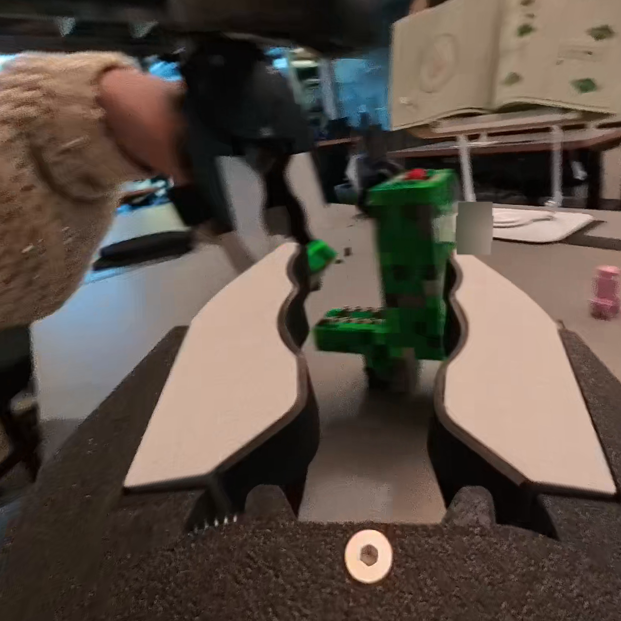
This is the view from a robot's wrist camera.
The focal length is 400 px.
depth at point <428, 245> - 19.2 centimetres
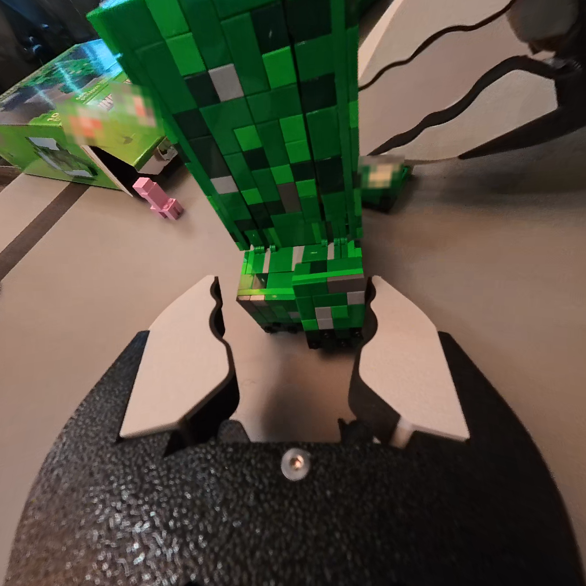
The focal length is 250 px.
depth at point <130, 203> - 28.5 centimetres
